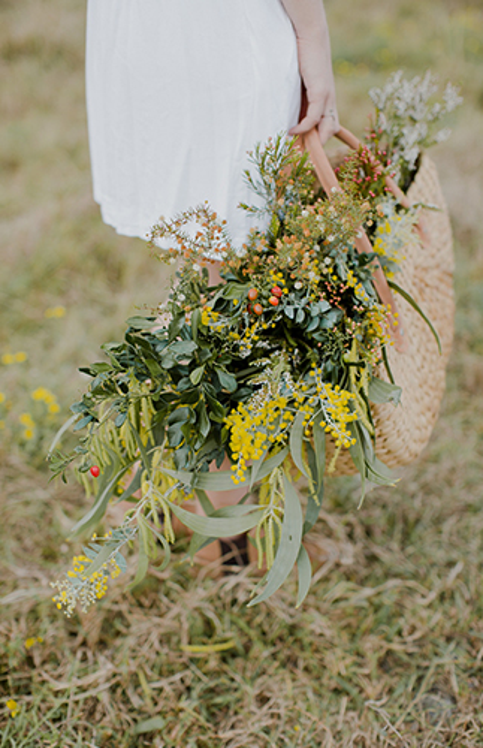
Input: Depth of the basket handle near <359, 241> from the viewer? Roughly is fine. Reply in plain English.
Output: The depth is 733 millimeters.
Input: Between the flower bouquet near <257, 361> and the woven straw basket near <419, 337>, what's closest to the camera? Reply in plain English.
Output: The closer one is the flower bouquet.
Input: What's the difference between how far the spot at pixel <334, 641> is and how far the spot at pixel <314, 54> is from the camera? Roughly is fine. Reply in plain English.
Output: Roughly 170 millimeters farther from the camera.
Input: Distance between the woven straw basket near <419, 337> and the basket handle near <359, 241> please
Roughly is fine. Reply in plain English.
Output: Estimated: 194 millimeters.
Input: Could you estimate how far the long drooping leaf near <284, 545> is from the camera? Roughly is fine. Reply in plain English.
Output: Its depth is about 674 millimeters.
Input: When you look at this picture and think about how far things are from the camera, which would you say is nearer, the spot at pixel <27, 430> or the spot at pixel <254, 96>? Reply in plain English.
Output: The closer one is the spot at pixel <254, 96>.
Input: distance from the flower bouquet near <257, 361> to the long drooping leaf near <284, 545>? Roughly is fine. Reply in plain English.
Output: 179 millimeters or so.
